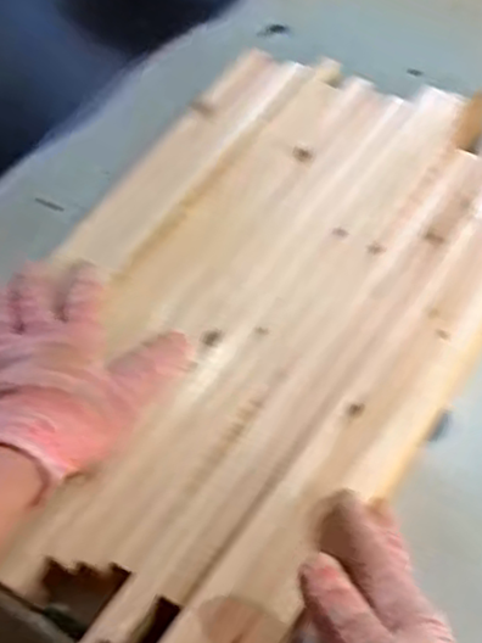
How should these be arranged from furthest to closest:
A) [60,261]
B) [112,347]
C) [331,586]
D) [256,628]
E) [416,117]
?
1. [416,117]
2. [60,261]
3. [112,347]
4. [256,628]
5. [331,586]

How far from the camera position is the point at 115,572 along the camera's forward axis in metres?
0.491

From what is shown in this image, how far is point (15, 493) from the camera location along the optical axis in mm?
466

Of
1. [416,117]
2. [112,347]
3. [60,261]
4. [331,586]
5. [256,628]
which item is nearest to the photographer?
[331,586]

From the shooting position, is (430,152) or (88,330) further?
(430,152)

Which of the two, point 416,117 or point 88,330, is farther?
point 416,117

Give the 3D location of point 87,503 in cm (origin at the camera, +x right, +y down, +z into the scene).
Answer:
(-9.5, 11.4, 51.1)

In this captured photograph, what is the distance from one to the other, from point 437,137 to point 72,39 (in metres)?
0.614

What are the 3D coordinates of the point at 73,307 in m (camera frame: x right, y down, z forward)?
(-0.113, -0.007, 0.585)

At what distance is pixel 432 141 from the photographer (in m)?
0.682

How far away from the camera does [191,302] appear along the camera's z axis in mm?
603

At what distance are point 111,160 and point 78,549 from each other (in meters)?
0.381

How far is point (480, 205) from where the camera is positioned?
635mm

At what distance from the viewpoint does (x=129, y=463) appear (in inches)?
20.64

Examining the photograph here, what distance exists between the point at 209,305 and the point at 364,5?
0.446 metres

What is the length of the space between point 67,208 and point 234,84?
178 mm

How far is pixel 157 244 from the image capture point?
64.5cm

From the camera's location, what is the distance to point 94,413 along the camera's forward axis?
0.504m

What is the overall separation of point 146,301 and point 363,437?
7.47 inches

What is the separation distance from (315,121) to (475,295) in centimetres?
22.0

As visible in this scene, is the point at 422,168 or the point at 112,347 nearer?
the point at 112,347

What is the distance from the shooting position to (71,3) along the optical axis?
1138 millimetres

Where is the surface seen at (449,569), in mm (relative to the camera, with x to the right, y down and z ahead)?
(146, 174, 543)
